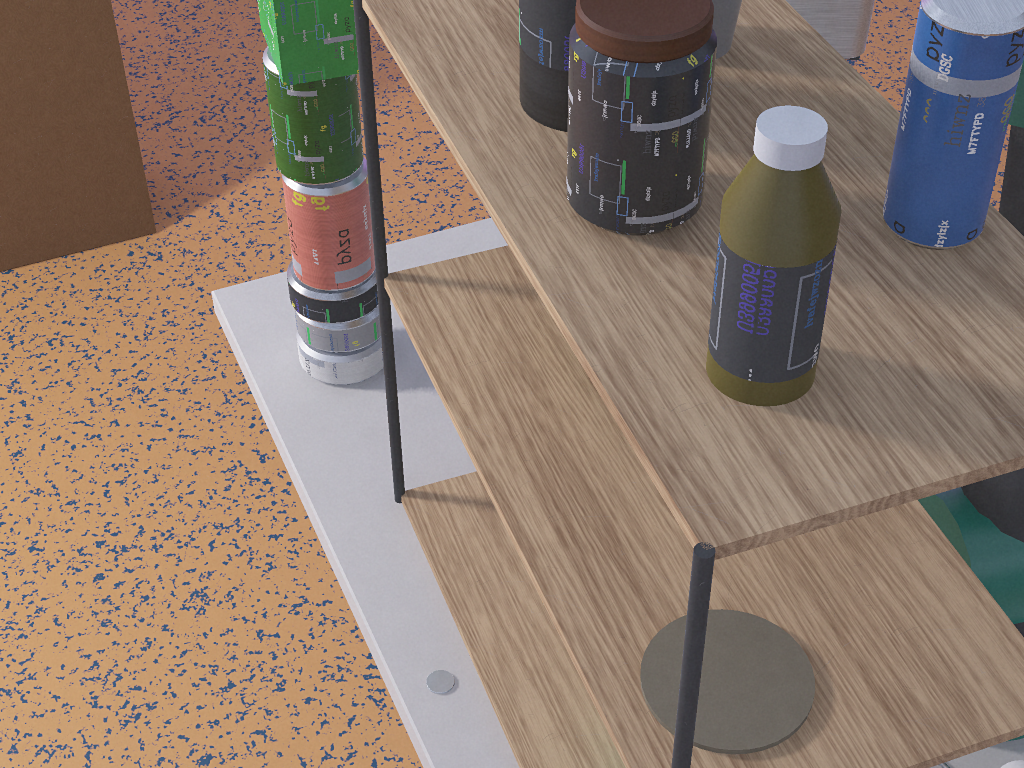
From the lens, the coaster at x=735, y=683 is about 0.92 m away.
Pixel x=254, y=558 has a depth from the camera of 2.47 m.
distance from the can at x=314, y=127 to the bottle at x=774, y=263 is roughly 0.68 m
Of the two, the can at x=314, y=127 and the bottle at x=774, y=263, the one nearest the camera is the bottle.
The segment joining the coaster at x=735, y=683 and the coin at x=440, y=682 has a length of 0.36 m.
